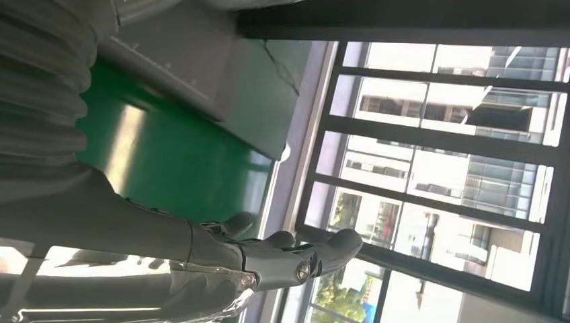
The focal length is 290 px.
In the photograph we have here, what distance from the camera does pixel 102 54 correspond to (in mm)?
303

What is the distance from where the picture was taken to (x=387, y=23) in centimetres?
37.0

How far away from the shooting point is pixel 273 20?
447 millimetres

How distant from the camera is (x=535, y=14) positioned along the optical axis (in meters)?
0.309

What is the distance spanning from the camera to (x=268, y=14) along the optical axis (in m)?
0.454

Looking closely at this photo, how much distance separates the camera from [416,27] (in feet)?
1.163

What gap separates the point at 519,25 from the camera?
31.3cm
